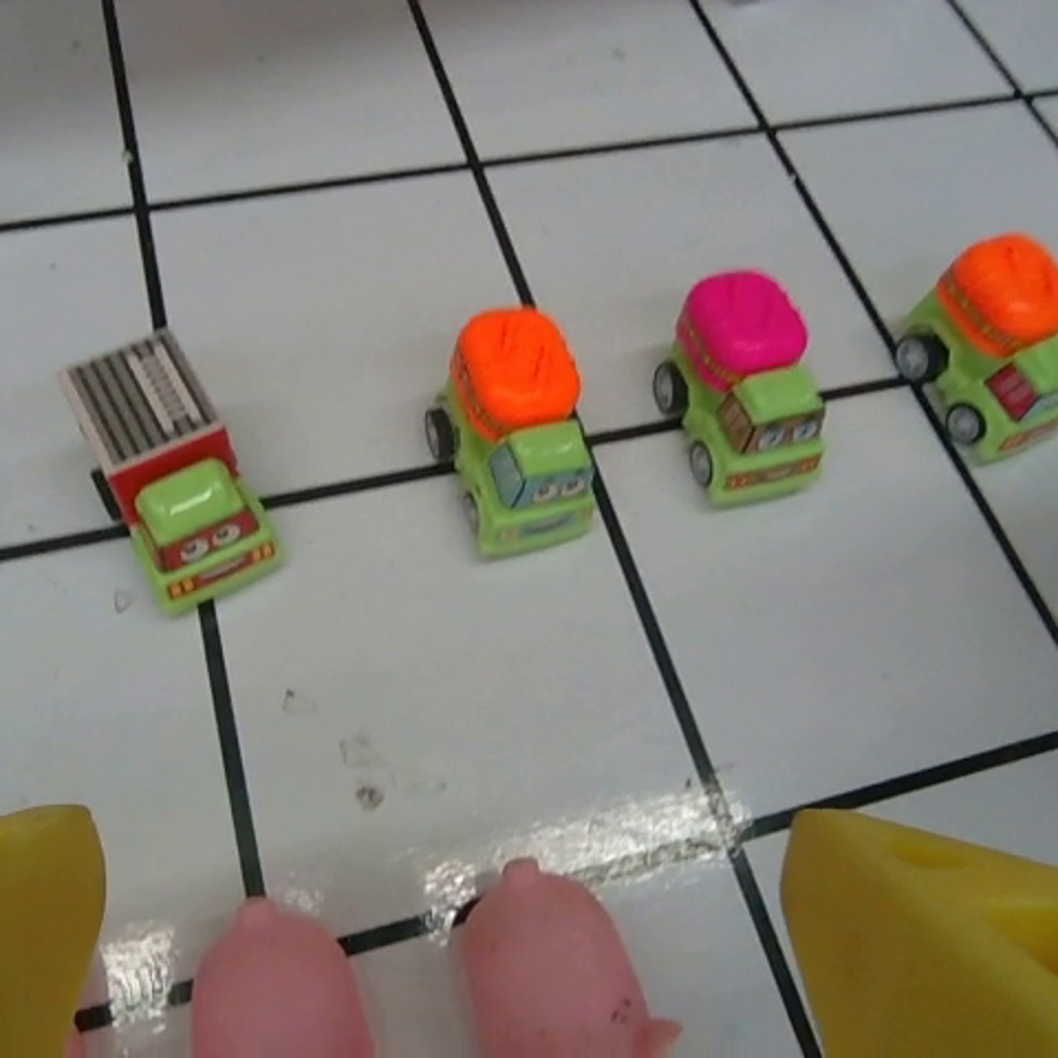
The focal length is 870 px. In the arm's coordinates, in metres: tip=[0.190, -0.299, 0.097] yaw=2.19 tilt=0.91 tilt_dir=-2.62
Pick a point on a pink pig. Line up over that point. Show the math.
Pink pig: at (274, 981)
Spot straight below the gripper: (386, 897)
Gap right in the image ~ -0.020 m
Gap up in the image ~ -0.015 m
Image right, in the arm's axes = (cos(yaw), sin(yaw)) = (cos(2.19), sin(2.19)) = (-0.580, 0.814)
Image up, in the arm's axes = (-sin(yaw), cos(yaw)) = (-0.814, -0.580)
Move = gap right * image right + gap up * image up = -0.020 * (-0.580, 0.814) + (-0.015) * (-0.814, -0.580) = (0.024, -0.008) m
New position = tip + move = (0.190, -0.299) + (0.024, -0.008) = (0.214, -0.307) m
Distance to move = sqrt(0.024**2 + (-0.008)**2) = 0.025 m
Lined up to begin with (within 0.02 m)? 0.025 >= 0.02, so no
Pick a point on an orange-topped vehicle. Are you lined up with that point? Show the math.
Orange-topped vehicle: at (995, 336)
Spot straight below the gripper: (386, 897)
Gap right in the image ~ 0.148 m
Gap up in the image ~ 0.129 m
Image right, in the arm's axes = (cos(yaw), sin(yaw)) = (cos(2.19), sin(2.19)) = (-0.580, 0.814)
Image up, in the arm's axes = (-sin(yaw), cos(yaw)) = (-0.814, -0.580)
Move = gap right * image right + gap up * image up = 0.148 * (-0.580, 0.814) + 0.129 * (-0.814, -0.580) = (-0.191, 0.046) m
New position = tip + move = (0.190, -0.299) + (-0.191, 0.046) = (-0.001, -0.253) m
Distance to move = sqrt((-0.191)**2 + 0.046**2) = 0.196 m
Lined up (within 0.02 m)? 0.196 >= 0.02, so no
